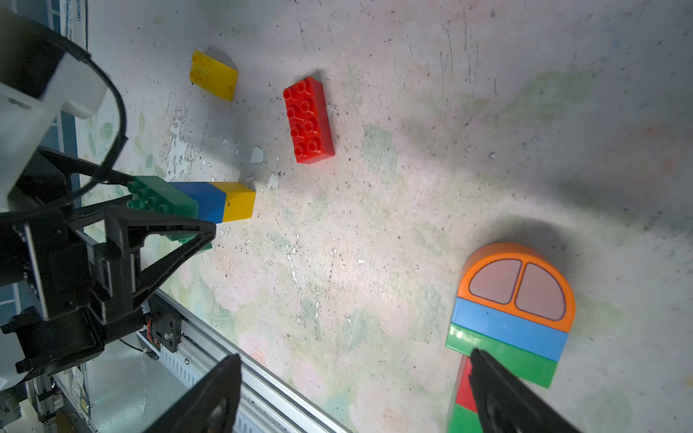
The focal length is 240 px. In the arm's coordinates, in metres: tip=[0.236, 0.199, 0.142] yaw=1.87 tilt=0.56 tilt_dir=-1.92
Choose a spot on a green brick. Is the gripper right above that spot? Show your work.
Green brick: pixel (525, 364)
Spot straight below the gripper: (419, 267)
Gap right in the picture ~ 0.075 m
Gap up in the picture ~ -0.041 m
Picture right, in the arm's axes = (cos(yaw), sin(yaw)) = (cos(1.87), sin(1.87)) = (-0.295, 0.956)
Picture up, in the arm's axes = (-sin(yaw), cos(yaw)) = (-0.956, -0.295)
Move = gap right * picture right + gap up * picture up = 0.075 * (-0.295, 0.956) + (-0.041) * (-0.956, -0.295) = (0.017, 0.084) m
New position = tip + move = (0.236, 0.199) + (0.017, 0.084) = (0.253, 0.283) m
Length of the move = sqrt(0.017**2 + 0.084**2) = 0.086 m
Lined up (within 0.02 m)? 0.086 >= 0.02, so no
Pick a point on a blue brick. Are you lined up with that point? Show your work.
Blue brick: pixel (542, 340)
Spot straight below the gripper: (419, 267)
Gap right in the picture ~ 0.082 m
Gap up in the picture ~ -0.023 m
Picture right, in the arm's axes = (cos(yaw), sin(yaw)) = (cos(1.87), sin(1.87)) = (-0.295, 0.956)
Picture up, in the arm's axes = (-sin(yaw), cos(yaw)) = (-0.956, -0.295)
Move = gap right * picture right + gap up * picture up = 0.082 * (-0.295, 0.956) + (-0.023) * (-0.956, -0.295) = (-0.002, 0.085) m
New position = tip + move = (0.236, 0.199) + (-0.002, 0.085) = (0.234, 0.284) m
Length of the move = sqrt((-0.002)**2 + 0.085**2) = 0.085 m
Lined up (within 0.02 m)? 0.085 >= 0.02, so no
